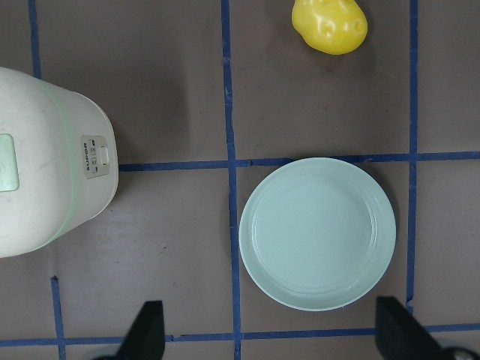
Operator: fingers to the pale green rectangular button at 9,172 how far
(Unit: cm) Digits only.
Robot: 23.8
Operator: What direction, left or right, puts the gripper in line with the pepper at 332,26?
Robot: right
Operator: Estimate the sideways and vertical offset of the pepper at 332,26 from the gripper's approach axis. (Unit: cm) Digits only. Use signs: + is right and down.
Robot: (9.2, -21.2)
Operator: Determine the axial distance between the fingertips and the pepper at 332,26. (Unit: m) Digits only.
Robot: 0.259
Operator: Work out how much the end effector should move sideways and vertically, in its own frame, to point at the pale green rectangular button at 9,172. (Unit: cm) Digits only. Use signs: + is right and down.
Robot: (-19.8, -5.4)
